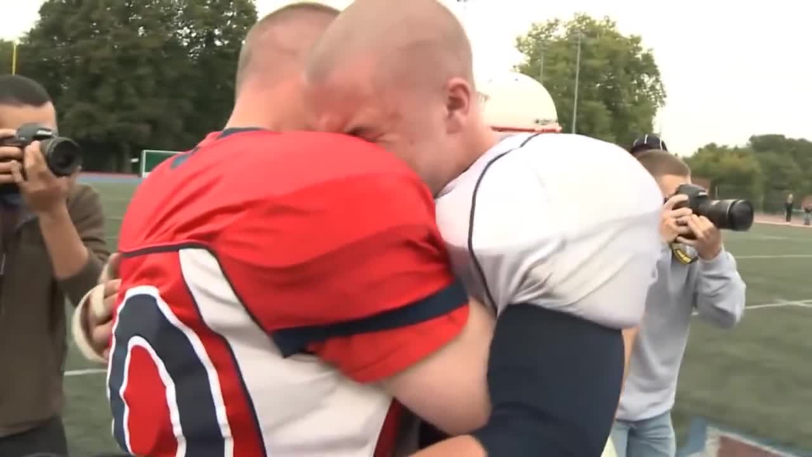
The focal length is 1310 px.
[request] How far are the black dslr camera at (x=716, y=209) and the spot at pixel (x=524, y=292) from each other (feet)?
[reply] 7.9 feet
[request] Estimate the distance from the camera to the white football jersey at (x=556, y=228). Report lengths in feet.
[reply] 5.8 feet
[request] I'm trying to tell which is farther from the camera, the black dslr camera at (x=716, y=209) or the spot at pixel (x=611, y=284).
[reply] The black dslr camera at (x=716, y=209)
